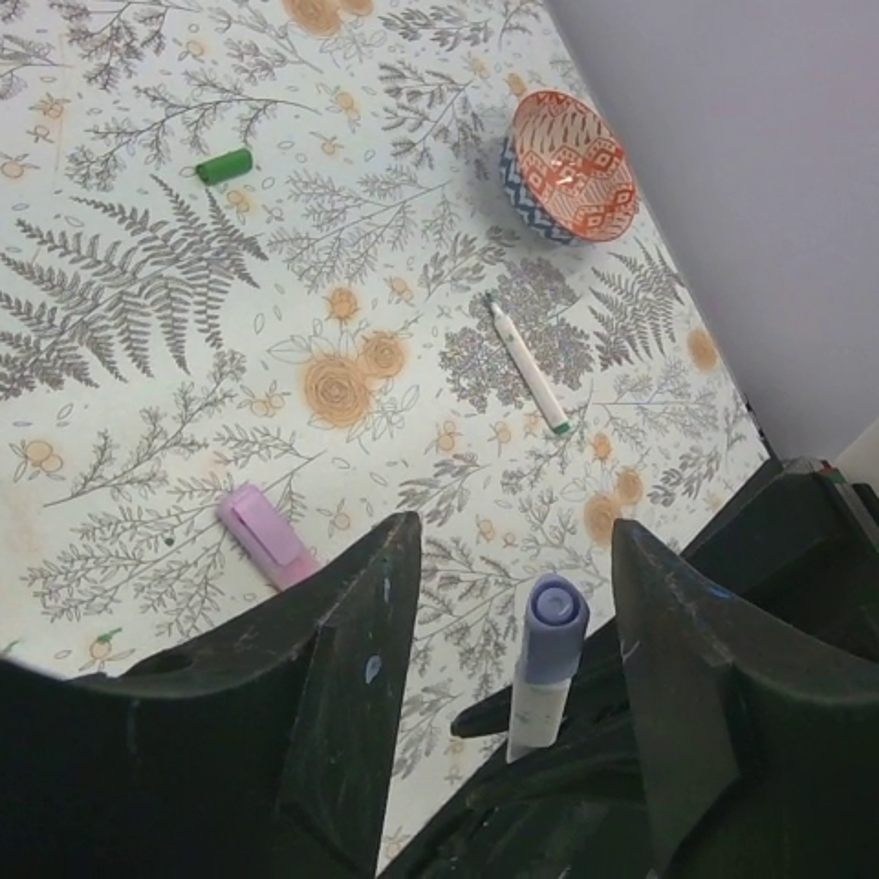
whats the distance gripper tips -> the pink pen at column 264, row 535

0.248 metres

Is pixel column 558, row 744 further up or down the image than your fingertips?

down

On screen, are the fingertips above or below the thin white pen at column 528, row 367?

below

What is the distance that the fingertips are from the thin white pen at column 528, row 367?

0.369 metres

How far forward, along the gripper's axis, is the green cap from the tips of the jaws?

0.295 metres

